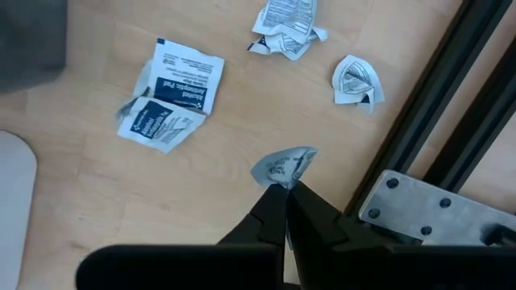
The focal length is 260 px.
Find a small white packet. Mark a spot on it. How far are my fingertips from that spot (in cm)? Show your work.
Where the fingertips would meet: at (283, 191), depth ≈ 10.9 cm
Small white packet: at (355, 80), depth ≈ 19.8 cm
Ahead = object depth - fingertip depth = 19.8 - 10.9 = 8.9 cm
Right of the fingertips ≈ 6.4 cm
Down from the fingertips ≈ -6.9 cm
Straight-line distance = sqrt(ahead^2 + right^2 + down^2) = sqrt(8.9^2 + 6.4^2 + (-6.9)^2) = 13.0 cm
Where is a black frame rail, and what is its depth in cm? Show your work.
Position in the image: (476, 21)
Opposite edges: (409, 96), (440, 115)
Apparent span = sqrt((440 - 409)^2 + (115 - 96)^2) = 36 px
Physical span ≈ 2.7 cm
Depth = focal length * physical span / apparent span = 260 * 2.7 / 36 = 19.5 cm
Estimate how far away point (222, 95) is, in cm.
20.7
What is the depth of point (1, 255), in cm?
24.0
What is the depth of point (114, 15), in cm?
18.4
